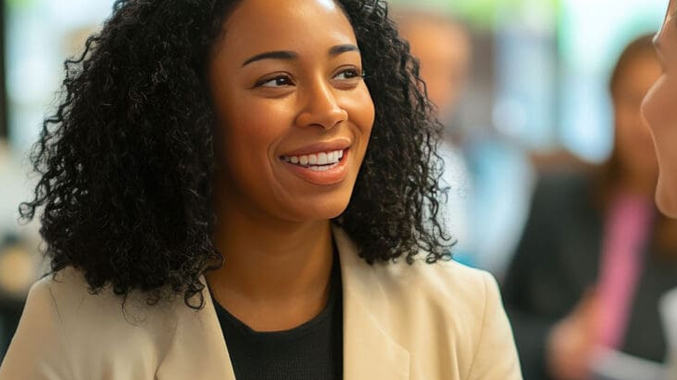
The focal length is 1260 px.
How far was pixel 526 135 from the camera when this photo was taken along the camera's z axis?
6.91 m

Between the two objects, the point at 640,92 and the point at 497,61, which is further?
the point at 497,61

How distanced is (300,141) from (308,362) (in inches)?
13.0

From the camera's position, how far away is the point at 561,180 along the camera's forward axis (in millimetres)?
3621

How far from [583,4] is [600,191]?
3.14 meters

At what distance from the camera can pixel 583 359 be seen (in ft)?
10.9

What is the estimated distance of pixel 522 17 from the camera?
22.9 feet

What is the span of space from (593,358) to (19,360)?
1.97 m

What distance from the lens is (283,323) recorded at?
186 cm

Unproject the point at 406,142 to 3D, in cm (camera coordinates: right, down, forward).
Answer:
(11, -8, 200)

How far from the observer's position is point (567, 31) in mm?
6610

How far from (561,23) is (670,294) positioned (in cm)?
342

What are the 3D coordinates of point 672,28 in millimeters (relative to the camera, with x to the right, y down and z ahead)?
(382, -184, 1450)

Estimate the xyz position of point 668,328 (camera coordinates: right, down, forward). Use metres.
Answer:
(0.90, 0.38, 3.41)

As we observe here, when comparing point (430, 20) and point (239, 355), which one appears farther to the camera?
point (430, 20)

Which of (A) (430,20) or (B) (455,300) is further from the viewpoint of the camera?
(A) (430,20)

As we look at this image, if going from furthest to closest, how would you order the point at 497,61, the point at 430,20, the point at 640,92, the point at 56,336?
the point at 497,61
the point at 430,20
the point at 640,92
the point at 56,336

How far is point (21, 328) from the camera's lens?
178cm

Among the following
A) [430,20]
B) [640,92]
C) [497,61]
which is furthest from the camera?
[497,61]

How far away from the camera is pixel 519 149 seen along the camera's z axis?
6846 millimetres

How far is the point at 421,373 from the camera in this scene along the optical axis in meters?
1.84

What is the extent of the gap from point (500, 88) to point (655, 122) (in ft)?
18.3

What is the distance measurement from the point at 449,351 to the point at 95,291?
526 millimetres
